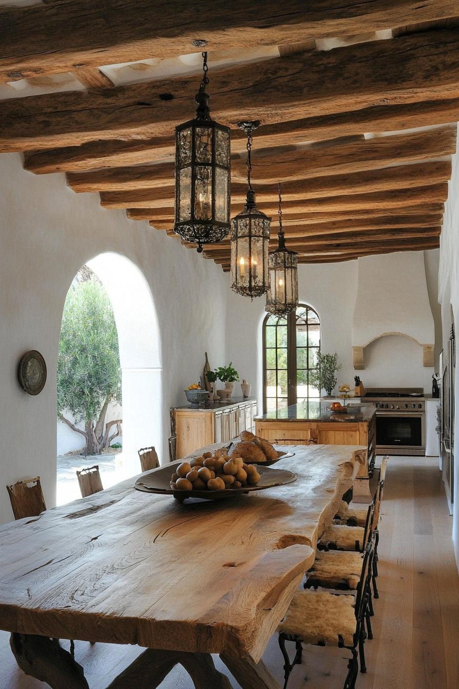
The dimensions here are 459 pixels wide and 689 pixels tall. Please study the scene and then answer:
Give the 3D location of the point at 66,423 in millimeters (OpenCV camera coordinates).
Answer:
(-3196, 1540, 11844)

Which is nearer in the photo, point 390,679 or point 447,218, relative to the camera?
point 390,679

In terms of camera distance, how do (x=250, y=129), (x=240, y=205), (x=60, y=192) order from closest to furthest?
(x=250, y=129) → (x=60, y=192) → (x=240, y=205)

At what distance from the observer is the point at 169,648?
5.06 ft

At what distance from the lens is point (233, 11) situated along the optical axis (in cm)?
267

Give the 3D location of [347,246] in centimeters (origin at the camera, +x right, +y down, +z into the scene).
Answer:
(173, -143, 888)

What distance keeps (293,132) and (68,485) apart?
6.27 metres

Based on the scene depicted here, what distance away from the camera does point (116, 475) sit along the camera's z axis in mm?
9055

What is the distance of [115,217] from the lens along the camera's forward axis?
6.42 meters

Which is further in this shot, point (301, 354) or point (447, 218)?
point (301, 354)

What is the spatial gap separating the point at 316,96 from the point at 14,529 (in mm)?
2746

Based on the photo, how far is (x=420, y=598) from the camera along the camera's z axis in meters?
3.87

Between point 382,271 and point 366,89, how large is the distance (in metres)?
6.70

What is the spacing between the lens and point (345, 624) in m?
2.42

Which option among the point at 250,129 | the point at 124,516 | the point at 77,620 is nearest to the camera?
the point at 77,620

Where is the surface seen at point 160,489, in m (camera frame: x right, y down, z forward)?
(-0.31, 0.65, 2.69)

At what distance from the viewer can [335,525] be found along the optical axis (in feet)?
12.1

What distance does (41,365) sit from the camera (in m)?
5.09

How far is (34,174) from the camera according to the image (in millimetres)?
5004

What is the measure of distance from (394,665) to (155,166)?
13.8 ft

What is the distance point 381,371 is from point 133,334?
15.1 ft

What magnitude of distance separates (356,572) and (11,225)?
3542mm

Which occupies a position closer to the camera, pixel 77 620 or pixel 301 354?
pixel 77 620
